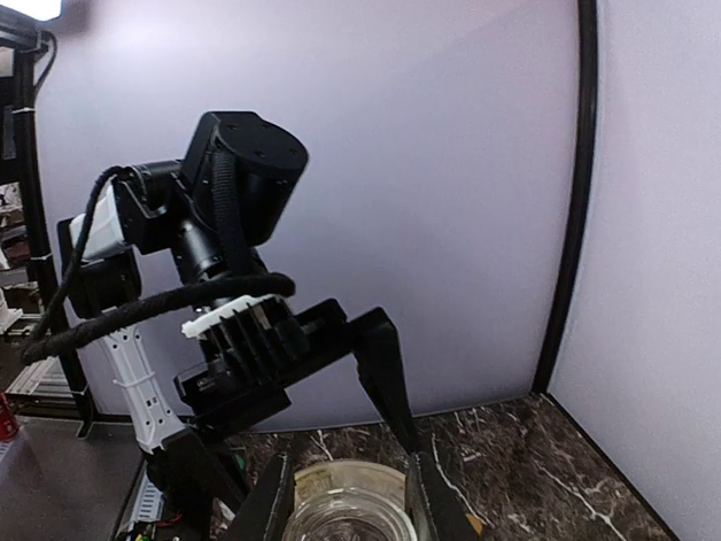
**Question:** Please tell me the depth of the spot at <293, 271> as seen from the camera. Give it in inches.
**Answer:** Estimated at 25.5 inches.

**Question:** For the log: distance between the spot at <510, 252> and the spot at <293, 271>? Give it in inches.
**Answer:** My estimate is 16.2 inches.

**Question:** When you look at this picture and think about how far things are from the camera, which would you say is nearer, the spot at <510, 252> or the spot at <75, 152>?
**Answer:** Pretty sure it's the spot at <75, 152>.

**Question:** I want to know how far the spot at <188, 200> is from the camera. Give it in inches.
**Answer:** I'd estimate 8.9 inches.

**Question:** Order the spot at <479, 387> and the spot at <648, 17> by distance to the camera: which is closest?
**Answer:** The closer one is the spot at <648, 17>.

**Question:** Find out if the spot at <355, 153> is farther than 43 inches from the camera
Reply YES or NO.
**Answer:** NO.

**Question:** what is distance between the spot at <355, 153> and the spot at <188, 200>
Give it in inches.
**Answer:** Looks like 16.3 inches.

